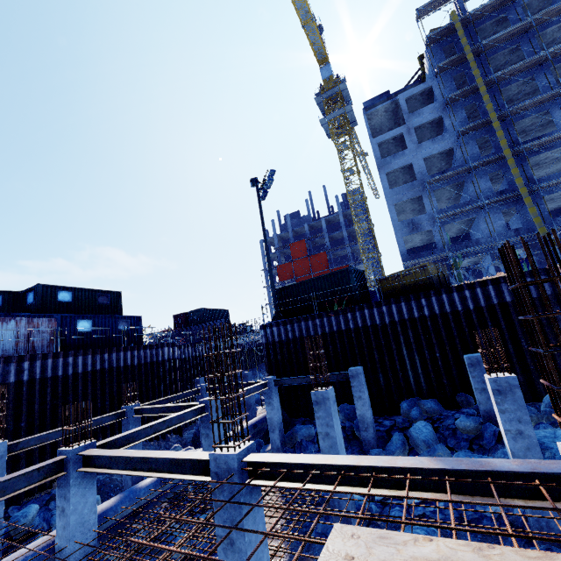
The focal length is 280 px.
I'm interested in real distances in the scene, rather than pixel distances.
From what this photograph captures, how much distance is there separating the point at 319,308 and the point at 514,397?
487 inches

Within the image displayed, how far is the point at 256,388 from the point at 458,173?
28776mm

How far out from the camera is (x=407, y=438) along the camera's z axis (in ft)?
41.5

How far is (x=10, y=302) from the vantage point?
19.9 m

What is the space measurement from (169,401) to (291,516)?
865 cm

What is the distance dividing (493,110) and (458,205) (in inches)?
343

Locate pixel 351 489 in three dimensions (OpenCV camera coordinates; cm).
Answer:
(102, 302, 405)

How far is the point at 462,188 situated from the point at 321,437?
3343cm

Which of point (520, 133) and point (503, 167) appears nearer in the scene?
point (503, 167)

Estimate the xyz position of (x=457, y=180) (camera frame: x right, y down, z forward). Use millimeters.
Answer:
(18231, -10360, 28953)

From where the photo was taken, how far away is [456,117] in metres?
29.7

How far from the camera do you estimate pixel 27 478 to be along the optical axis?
6277 millimetres

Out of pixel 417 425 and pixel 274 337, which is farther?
pixel 274 337

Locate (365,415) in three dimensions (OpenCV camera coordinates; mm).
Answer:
(4009, 6311, 13156)

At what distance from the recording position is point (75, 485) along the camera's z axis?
22.3ft

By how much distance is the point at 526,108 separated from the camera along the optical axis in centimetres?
2645

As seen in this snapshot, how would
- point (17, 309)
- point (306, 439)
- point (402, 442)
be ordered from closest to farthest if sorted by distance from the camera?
point (402, 442)
point (306, 439)
point (17, 309)

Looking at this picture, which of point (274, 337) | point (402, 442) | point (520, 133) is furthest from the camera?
point (520, 133)

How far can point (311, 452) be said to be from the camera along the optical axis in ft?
43.7

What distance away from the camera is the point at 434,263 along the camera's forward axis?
16.0m

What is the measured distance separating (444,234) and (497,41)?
19838mm

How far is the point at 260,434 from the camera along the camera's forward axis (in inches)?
706

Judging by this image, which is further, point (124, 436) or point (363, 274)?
point (363, 274)
